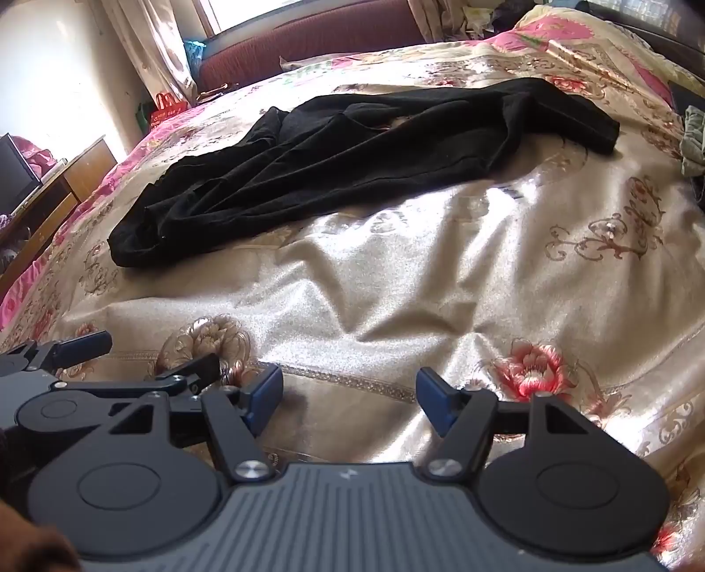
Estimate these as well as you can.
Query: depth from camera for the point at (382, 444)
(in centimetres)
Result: Close to 15.1cm.
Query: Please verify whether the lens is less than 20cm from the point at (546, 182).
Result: no
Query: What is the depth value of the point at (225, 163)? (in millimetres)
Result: 417mm from the camera.
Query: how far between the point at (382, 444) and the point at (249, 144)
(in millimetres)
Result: About 434mm apart.
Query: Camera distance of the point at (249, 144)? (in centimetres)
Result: Its depth is about 42.5cm.
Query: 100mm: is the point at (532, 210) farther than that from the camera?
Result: yes
